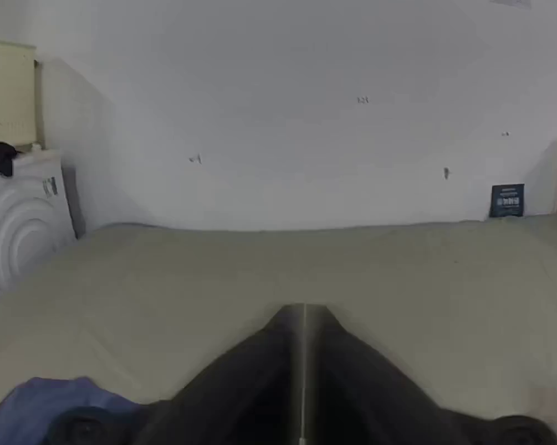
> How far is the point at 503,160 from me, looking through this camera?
1.05 metres
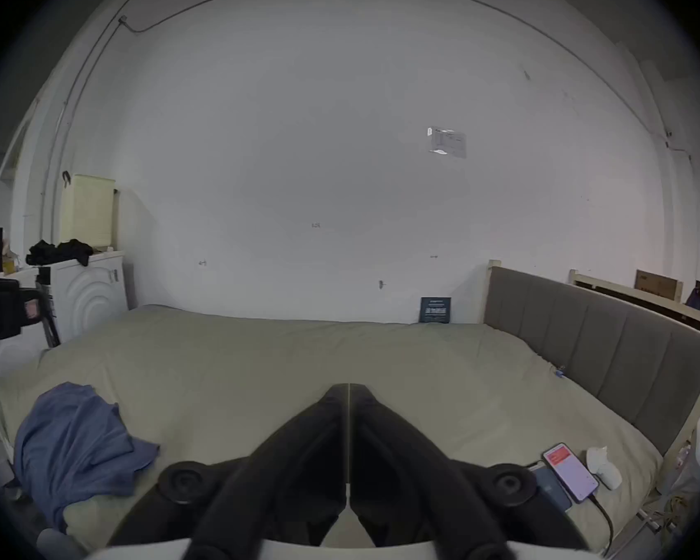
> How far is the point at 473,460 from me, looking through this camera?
0.33 metres
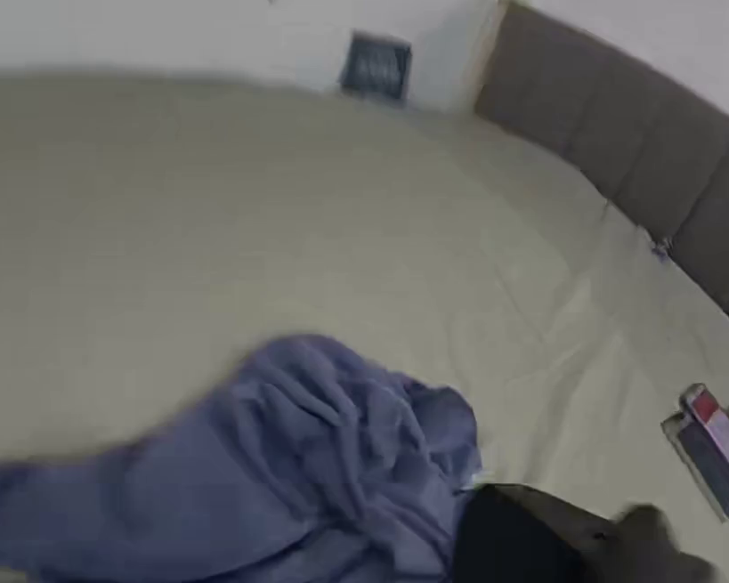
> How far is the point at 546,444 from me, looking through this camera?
0.47 metres
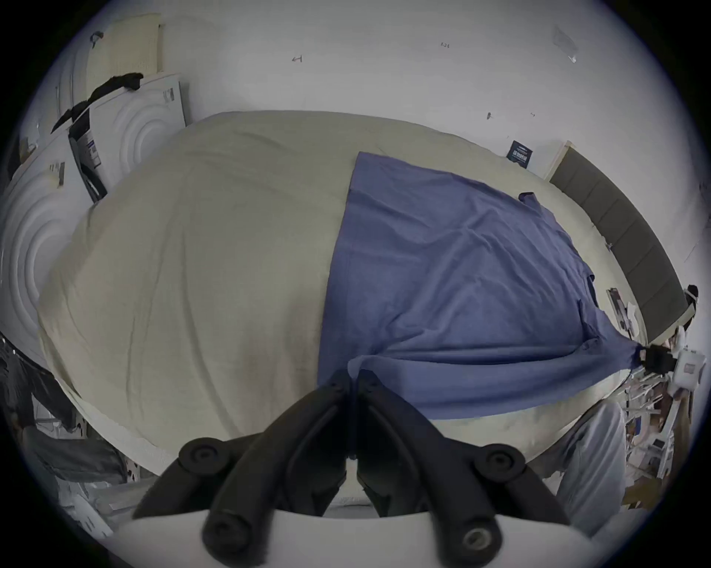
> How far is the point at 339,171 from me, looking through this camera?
0.35 metres
